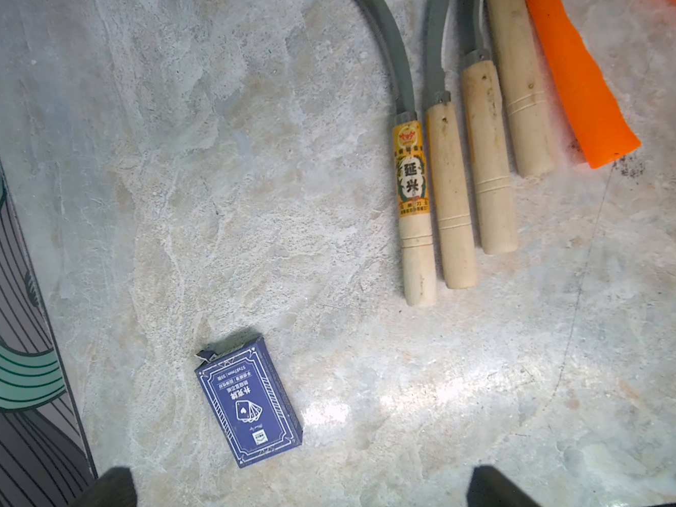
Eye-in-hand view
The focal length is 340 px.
Would a small rightward step of the gripper, as seen by the wrist camera, shrink its side-to-side gap to the labelled wooden-handled sickle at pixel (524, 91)?

Yes.

Would turning the camera right swing it toward or away from the labelled wooden-handled sickle?

Toward.

